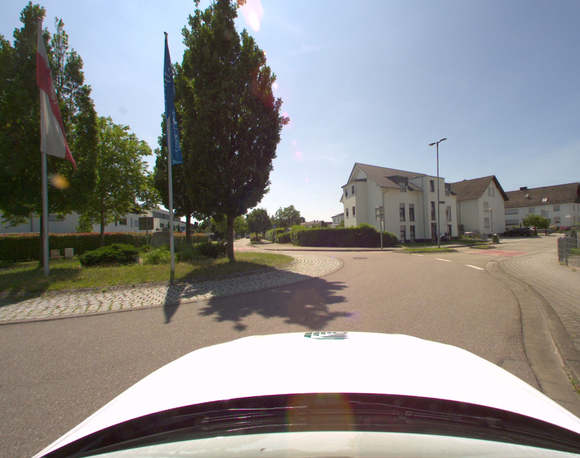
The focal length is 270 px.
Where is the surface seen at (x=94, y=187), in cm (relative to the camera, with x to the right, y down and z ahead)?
(-782, -167, 1205)

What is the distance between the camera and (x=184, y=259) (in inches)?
448

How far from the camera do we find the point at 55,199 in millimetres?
10926

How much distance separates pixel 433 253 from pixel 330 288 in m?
12.8

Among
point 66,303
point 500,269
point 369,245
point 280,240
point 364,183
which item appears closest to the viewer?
point 66,303

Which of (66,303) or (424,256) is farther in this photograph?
(424,256)

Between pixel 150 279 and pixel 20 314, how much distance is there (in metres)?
2.88

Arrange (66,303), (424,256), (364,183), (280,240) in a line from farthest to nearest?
(280,240)
(364,183)
(424,256)
(66,303)

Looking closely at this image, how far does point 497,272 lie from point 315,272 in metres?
6.41

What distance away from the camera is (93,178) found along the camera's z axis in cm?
1173

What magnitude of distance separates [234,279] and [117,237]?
1268 inches

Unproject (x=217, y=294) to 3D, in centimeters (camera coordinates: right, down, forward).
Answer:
(-163, 151, 651)

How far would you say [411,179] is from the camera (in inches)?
1361

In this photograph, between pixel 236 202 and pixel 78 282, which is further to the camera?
pixel 236 202

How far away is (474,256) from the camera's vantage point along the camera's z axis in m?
14.8

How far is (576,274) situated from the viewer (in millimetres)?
7229

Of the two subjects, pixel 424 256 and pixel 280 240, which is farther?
pixel 280 240

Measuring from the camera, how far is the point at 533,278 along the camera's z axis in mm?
6962

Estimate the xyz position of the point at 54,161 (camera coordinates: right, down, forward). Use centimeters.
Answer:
(-836, -241, 1087)

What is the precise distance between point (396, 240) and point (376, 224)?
6.14 metres

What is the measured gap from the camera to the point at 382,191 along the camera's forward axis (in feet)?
101

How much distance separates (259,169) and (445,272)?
7992 mm

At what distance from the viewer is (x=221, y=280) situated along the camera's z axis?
26.8 ft
